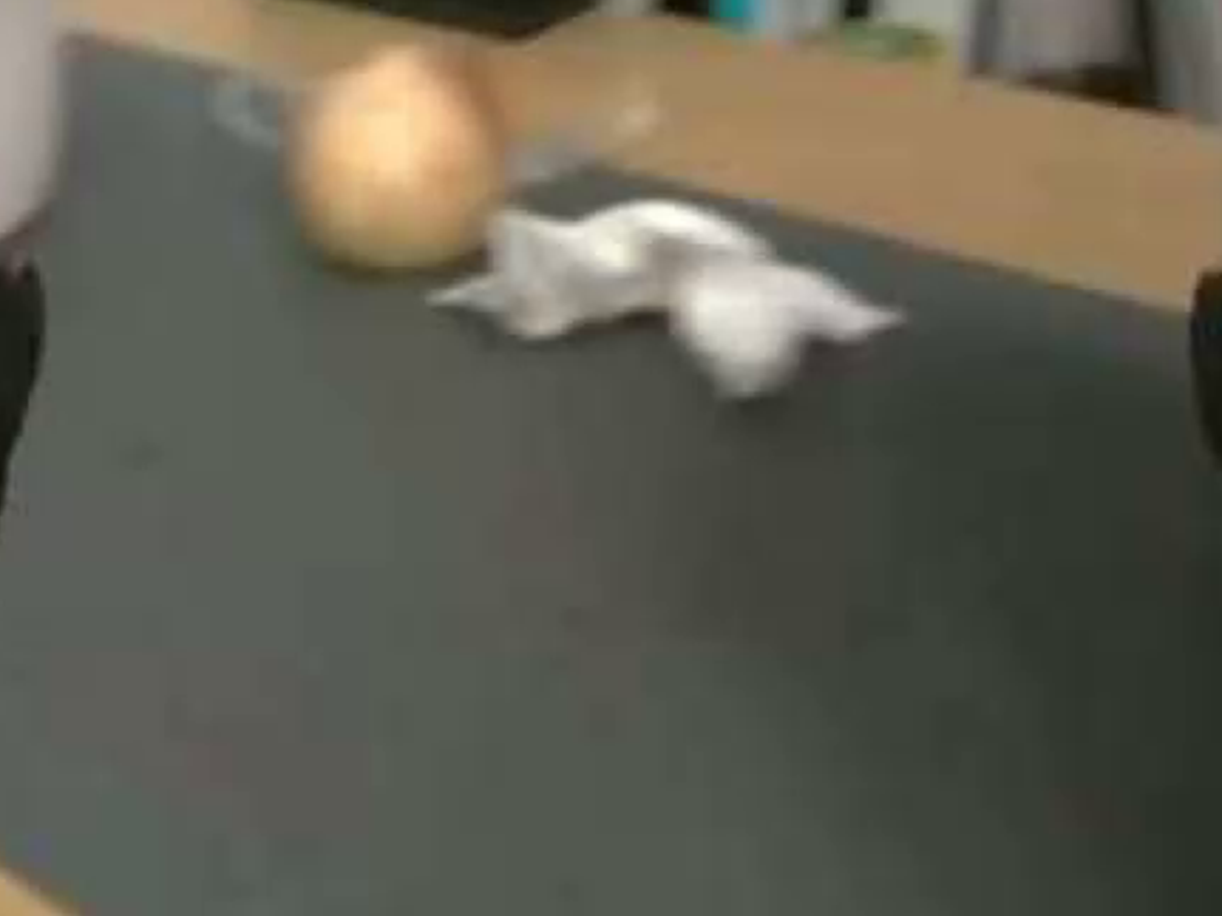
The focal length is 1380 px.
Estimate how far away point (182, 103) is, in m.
0.650
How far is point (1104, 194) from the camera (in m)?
0.624
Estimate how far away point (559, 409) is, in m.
0.432
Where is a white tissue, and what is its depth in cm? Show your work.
Pixel: (747, 307)
Edge pixels: (490, 240), (855, 342)
Span in pixels = √((855 − 490)² + (342 − 240)²) = 379 px
Real span ≈ 13.1 cm
Distance = focal length × real span / span in pixels = 1380 × 13.1 / 379 = 47.7 cm
